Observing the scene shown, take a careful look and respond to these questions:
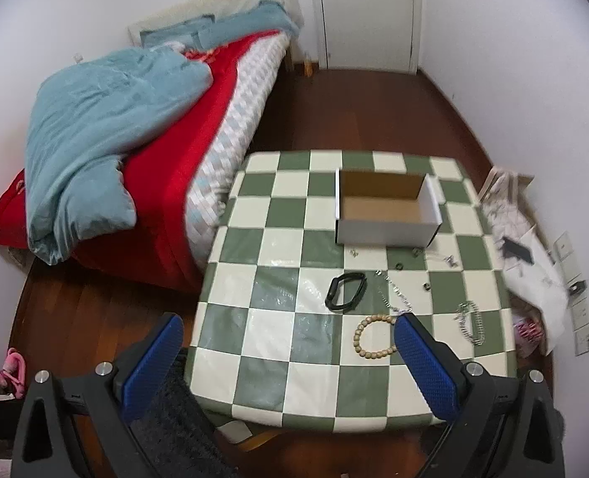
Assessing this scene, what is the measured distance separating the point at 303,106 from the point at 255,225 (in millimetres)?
1429

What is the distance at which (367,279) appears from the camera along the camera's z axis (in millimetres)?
420

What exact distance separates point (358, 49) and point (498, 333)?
7.953ft

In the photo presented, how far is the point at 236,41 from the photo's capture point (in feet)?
4.352

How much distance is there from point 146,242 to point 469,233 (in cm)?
75.7

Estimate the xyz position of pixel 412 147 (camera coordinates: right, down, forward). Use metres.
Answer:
(0.673, -0.517, 1.283)

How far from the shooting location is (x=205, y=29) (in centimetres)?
146.3

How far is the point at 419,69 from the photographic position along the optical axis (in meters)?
1.847

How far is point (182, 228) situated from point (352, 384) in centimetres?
46.1

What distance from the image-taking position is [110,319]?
2.851ft

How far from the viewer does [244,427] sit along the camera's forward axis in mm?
372

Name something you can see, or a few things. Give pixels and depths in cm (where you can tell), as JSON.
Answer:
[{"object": "thick silver chain", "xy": [470, 323]}, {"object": "closed door", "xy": [368, 10]}, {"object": "green-and-white checked table", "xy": [277, 331], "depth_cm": 38.6}, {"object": "black band", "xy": [346, 291]}, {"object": "thin silver chain", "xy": [394, 293]}, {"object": "bed", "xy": [117, 134], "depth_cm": 54.3}]

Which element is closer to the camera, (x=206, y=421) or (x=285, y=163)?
(x=206, y=421)

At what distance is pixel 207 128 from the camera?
66.9cm

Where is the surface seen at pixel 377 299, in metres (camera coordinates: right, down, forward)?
(0.136, 0.100, 0.399)

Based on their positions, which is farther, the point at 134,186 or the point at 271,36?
the point at 271,36

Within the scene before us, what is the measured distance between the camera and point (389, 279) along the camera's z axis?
414 millimetres

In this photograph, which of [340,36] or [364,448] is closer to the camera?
[364,448]
